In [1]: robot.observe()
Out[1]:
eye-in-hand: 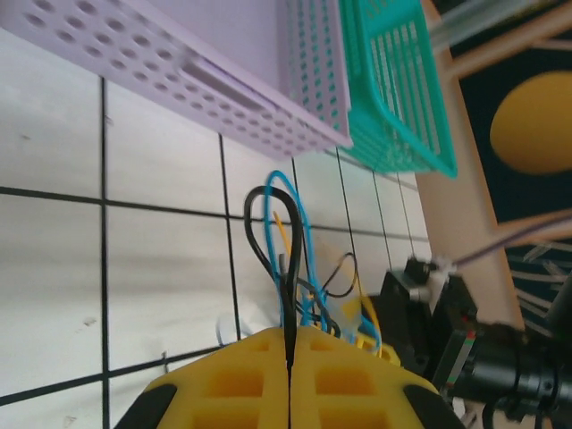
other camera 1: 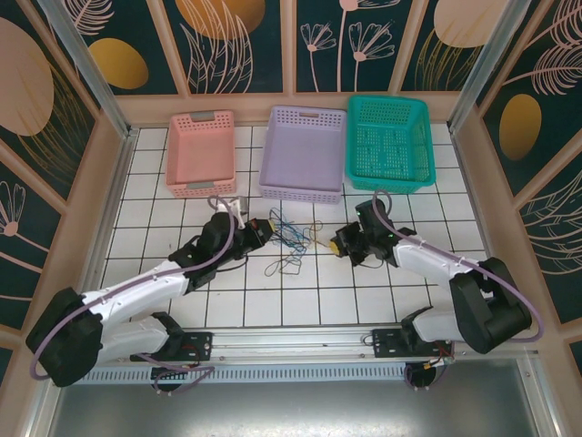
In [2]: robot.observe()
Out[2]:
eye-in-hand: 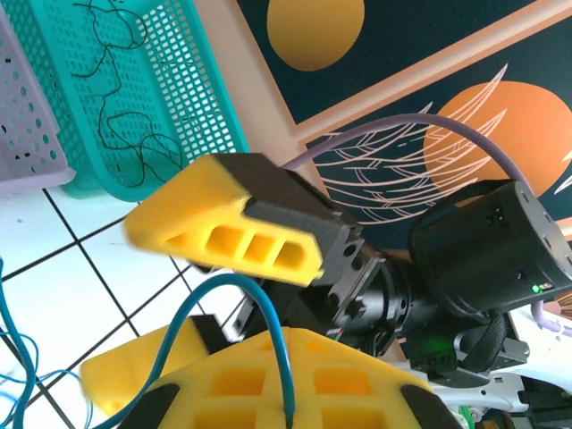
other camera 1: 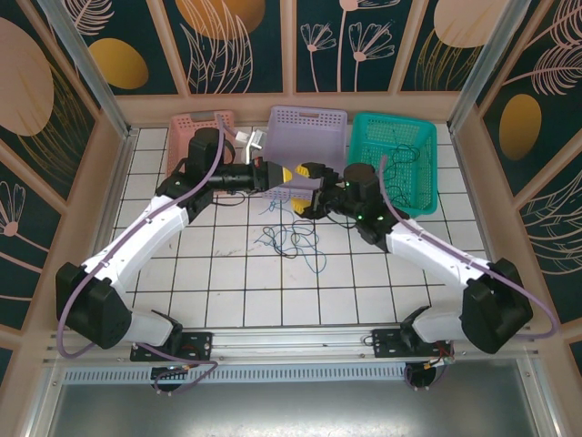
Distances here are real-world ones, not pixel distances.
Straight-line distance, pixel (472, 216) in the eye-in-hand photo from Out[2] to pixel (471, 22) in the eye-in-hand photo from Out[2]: 20.6 inches.
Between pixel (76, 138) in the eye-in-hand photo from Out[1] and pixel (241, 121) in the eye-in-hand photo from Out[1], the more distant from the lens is pixel (241, 121) in the eye-in-hand photo from Out[1].
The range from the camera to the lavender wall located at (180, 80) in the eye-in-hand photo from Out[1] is 9.2 inches.
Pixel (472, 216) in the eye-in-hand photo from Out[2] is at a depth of 6.9 inches.
